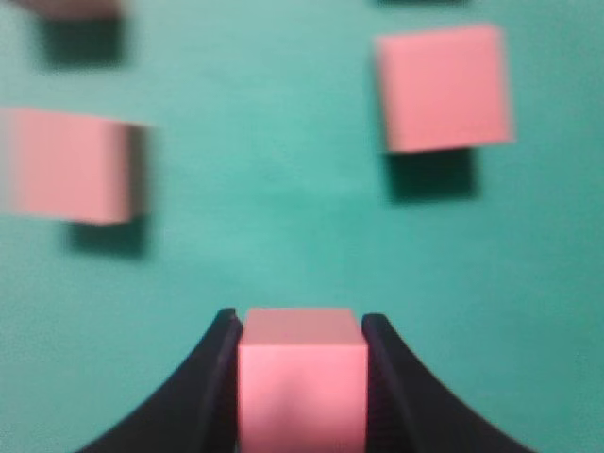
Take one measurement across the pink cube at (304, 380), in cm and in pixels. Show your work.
Physical size ≈ 2.9 cm
Endpoints: (239, 380), (367, 380)
Size in the image = 367 - 239 = 128 px
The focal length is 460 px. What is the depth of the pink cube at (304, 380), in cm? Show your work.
Depth = focal length * physical size / size in the image = 460 * 2.9 / 128 = 10.4 cm
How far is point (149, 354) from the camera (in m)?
0.174
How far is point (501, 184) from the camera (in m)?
0.159
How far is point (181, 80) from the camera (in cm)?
15.9
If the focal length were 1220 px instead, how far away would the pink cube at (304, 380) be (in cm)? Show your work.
Depth = focal length * physical size / size in the image = 1220 * 2.9 / 128 = 27.6 cm
